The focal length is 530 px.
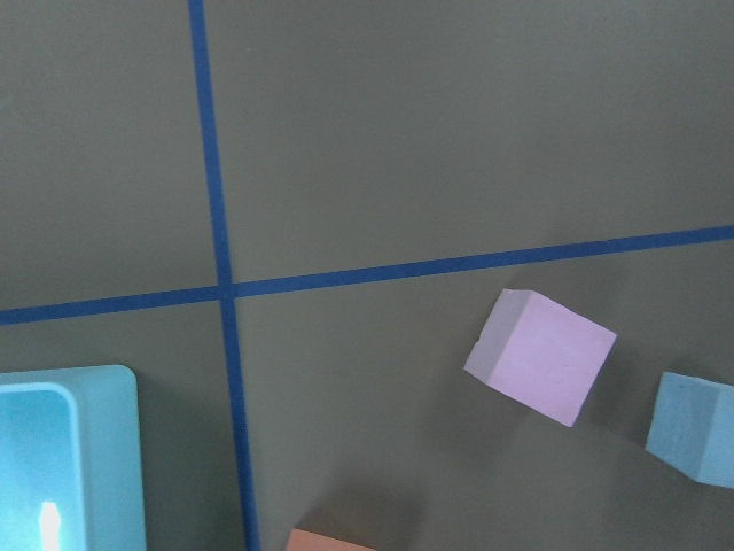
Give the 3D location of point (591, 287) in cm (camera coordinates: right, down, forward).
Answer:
(16.1, 0.7, 38.3)

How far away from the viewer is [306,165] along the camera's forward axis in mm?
369

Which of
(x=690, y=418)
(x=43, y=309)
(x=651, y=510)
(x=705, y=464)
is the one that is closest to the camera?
(x=705, y=464)

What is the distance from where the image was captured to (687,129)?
0.384 m

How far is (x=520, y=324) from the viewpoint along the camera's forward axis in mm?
320

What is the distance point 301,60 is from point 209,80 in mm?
64

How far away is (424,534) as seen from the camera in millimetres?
381

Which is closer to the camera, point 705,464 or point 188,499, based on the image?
point 705,464

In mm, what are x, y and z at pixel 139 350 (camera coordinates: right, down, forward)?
(-157, 50, 366)

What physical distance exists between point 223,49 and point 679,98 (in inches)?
12.82

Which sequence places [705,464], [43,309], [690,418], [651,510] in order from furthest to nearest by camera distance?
[651,510] > [43,309] > [690,418] > [705,464]

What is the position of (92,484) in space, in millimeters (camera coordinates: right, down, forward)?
(-148, 112, 287)

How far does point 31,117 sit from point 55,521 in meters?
0.274

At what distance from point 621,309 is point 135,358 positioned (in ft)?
1.131

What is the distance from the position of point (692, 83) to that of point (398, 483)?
1.173ft

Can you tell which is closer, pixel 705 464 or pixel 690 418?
pixel 705 464

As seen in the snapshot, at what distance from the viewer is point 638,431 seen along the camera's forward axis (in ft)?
1.273

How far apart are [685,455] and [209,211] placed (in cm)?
35.0

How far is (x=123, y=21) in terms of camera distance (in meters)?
0.360

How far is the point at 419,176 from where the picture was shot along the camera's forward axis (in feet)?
1.226

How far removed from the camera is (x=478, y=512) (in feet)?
1.255

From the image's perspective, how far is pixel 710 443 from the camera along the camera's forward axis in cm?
32.0

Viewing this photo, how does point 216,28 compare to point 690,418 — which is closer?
point 690,418
